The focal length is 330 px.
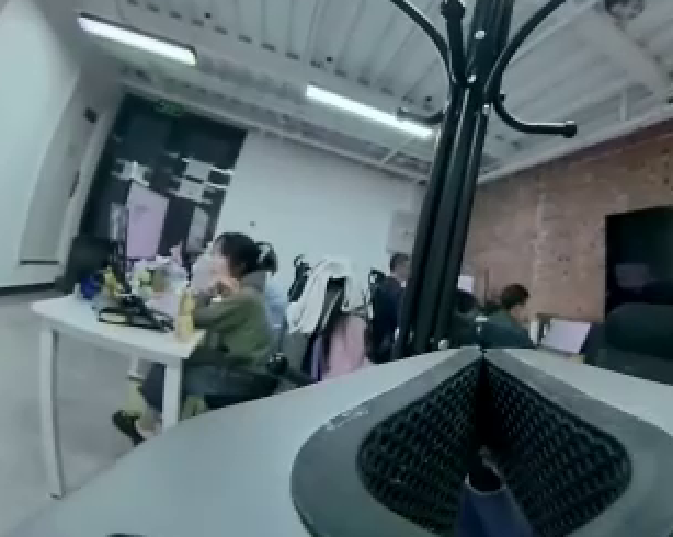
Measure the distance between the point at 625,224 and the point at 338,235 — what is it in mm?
3625

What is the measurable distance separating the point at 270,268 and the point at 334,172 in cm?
310.7

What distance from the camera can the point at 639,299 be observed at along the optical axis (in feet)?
4.41

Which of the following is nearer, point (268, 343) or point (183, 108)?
point (268, 343)

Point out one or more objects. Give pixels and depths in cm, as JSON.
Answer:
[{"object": "rack", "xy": [461, 123], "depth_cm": 30.0}]

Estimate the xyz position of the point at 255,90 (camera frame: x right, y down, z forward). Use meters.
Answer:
(-1.037, -1.933, 3.623)

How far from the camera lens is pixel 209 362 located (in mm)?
1705

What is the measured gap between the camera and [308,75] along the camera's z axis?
292.7cm

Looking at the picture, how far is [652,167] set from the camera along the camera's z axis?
1.51 m

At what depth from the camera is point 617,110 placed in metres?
1.85

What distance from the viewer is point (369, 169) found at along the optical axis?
15.222 feet

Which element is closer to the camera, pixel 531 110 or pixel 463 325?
pixel 463 325

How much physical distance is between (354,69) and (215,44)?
1333 millimetres

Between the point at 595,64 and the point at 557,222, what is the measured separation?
4.664 feet

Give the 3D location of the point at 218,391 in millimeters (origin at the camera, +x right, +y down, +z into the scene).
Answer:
(-570, 575, 1667)

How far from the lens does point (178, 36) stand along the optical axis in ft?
9.04

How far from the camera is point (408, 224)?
14.906ft

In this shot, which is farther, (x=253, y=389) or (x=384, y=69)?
(x=384, y=69)
